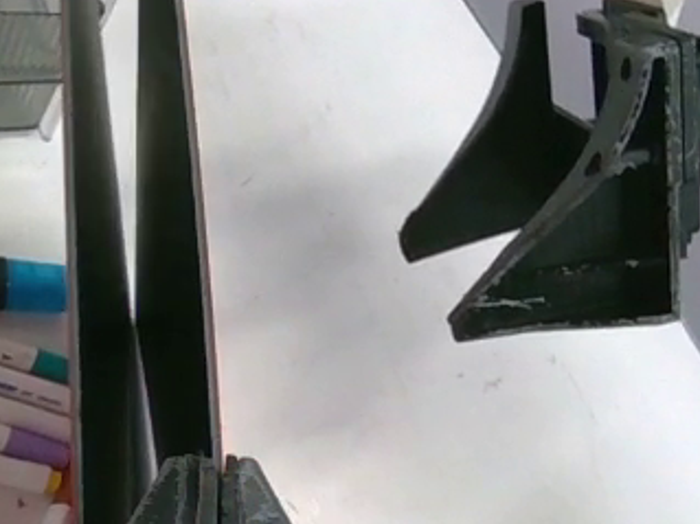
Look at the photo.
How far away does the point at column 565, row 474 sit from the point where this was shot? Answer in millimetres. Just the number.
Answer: 600
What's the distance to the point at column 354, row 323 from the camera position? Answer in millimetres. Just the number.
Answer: 569
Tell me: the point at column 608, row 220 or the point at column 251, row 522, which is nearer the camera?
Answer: point at column 251, row 522
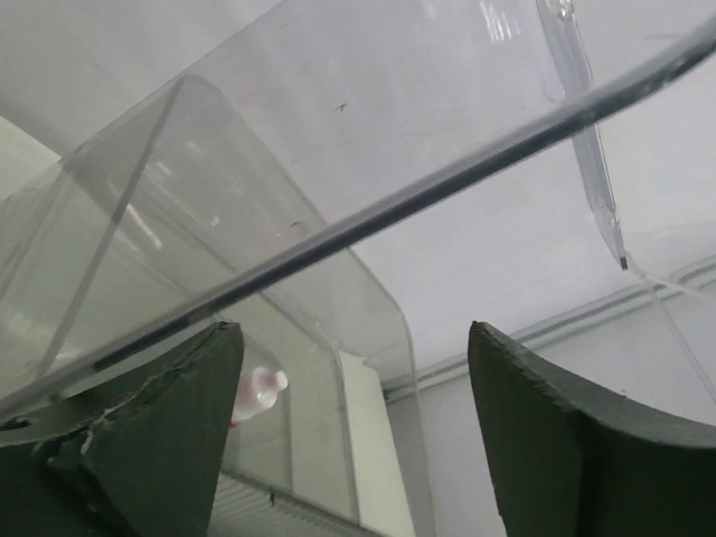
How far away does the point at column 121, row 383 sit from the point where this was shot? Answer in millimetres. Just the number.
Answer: 93
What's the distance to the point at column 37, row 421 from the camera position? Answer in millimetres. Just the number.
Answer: 73
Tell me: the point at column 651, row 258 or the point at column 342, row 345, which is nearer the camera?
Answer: point at column 342, row 345
